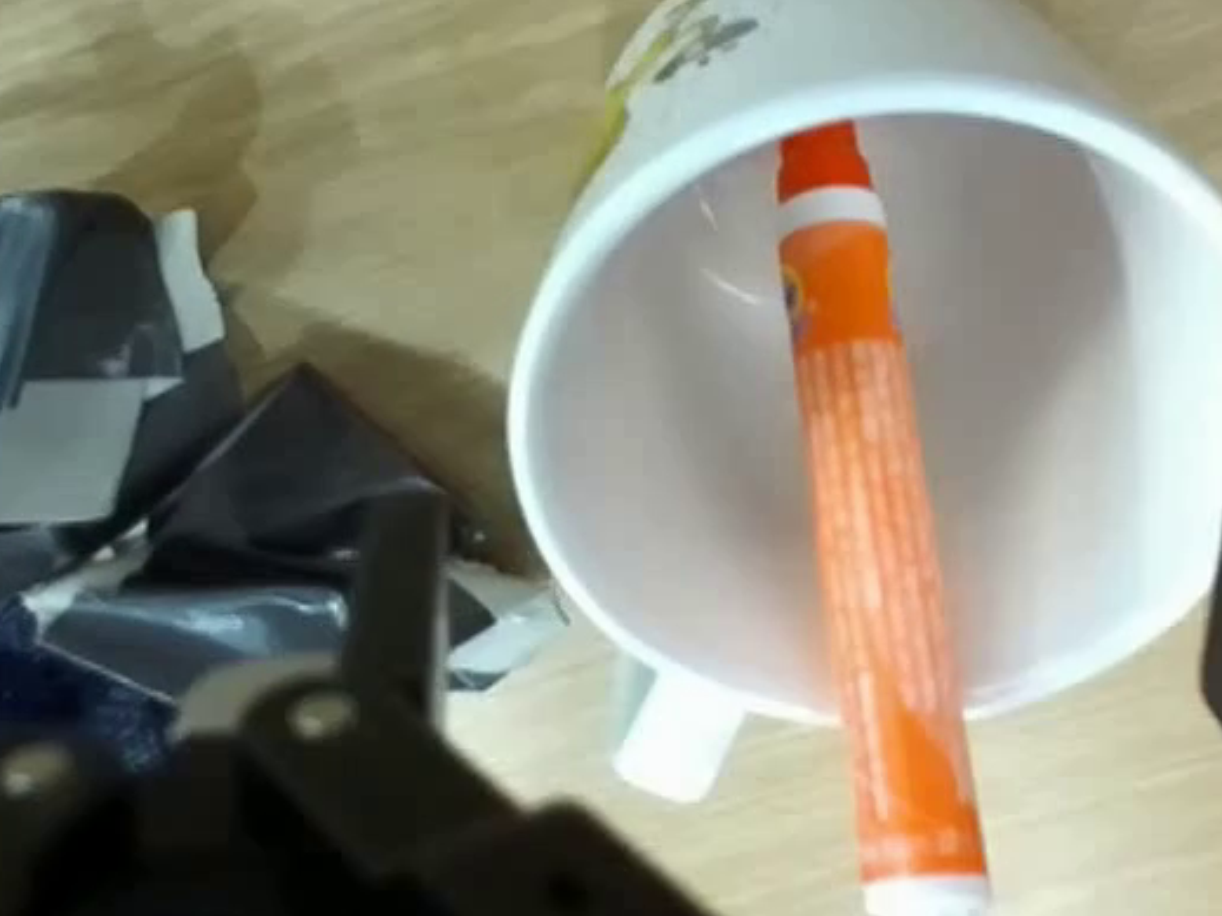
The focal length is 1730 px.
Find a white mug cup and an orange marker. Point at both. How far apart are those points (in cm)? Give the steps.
White mug cup: pixel (905, 20), depth ≈ 20.9 cm
Orange marker: pixel (874, 547), depth ≈ 22.6 cm
Difference across the image ≈ 6.5 cm
Depth difference = 22.6 - 20.9 = 1.7 cm
Total distance = √(difference across the image² + depth difference²) = √(6.5² + 1.7²) = 6.7 cm
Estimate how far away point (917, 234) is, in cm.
28.0
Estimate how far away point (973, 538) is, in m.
0.250
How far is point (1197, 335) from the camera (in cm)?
21.7
